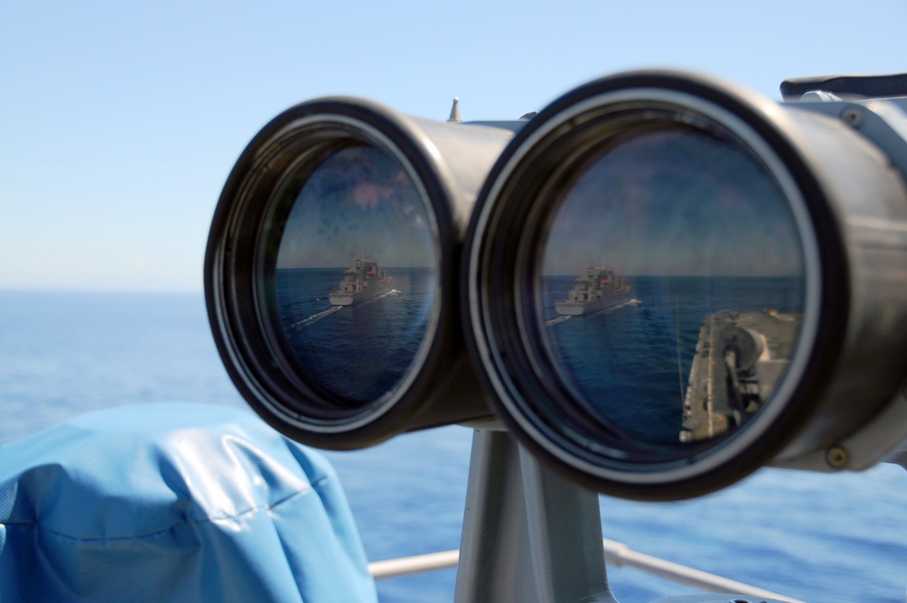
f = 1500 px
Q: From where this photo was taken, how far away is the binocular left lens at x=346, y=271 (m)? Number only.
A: 0.675
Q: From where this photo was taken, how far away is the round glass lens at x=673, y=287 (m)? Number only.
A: 0.589
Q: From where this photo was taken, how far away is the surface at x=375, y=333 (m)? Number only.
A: 0.665
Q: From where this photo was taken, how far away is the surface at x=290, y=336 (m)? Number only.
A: 0.695
